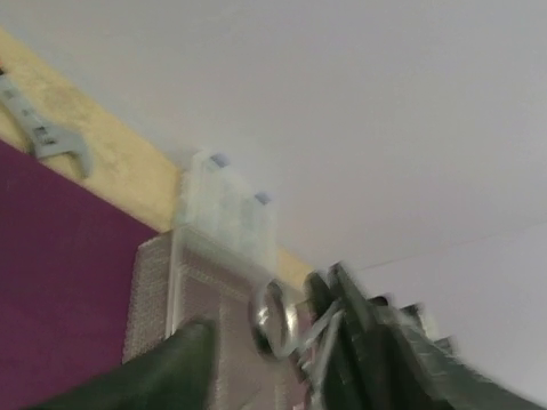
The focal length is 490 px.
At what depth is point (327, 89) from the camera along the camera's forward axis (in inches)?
24.58

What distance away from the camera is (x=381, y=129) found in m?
0.687

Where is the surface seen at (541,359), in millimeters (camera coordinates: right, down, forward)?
(457, 262, 775)

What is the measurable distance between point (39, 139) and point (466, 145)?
554mm

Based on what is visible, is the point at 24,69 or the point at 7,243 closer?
the point at 7,243

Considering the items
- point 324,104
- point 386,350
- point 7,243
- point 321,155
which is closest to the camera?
point 386,350

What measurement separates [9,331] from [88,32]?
1.017ft

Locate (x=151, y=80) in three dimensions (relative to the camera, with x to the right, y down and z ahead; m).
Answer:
(-0.142, -0.146, 0.606)

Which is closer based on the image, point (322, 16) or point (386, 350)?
point (386, 350)

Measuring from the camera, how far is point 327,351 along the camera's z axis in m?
0.202

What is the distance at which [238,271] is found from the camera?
2.312ft

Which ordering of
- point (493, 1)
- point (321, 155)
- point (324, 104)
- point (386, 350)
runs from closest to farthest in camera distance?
point (386, 350), point (493, 1), point (324, 104), point (321, 155)

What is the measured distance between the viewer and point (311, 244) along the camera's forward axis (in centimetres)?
95.0

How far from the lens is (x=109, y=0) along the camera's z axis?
51.7 centimetres

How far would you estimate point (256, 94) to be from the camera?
62.9 centimetres

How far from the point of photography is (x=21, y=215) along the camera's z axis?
0.478 meters

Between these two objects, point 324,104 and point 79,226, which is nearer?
point 79,226

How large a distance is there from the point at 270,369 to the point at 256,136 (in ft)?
1.171

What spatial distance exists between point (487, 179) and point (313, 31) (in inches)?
16.27

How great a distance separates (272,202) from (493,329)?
459 mm

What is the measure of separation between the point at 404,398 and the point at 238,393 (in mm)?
633

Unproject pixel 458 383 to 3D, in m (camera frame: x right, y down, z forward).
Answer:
(0.033, 0.031, 0.082)

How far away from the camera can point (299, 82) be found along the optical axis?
61.5 cm
